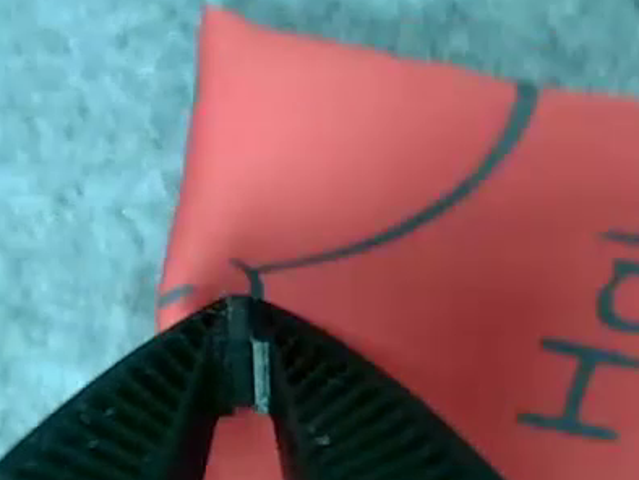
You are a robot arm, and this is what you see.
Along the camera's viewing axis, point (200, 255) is 13.6 centimetres out.
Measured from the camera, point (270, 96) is 13.0 centimetres away.
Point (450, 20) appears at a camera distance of 13.2 centimetres.
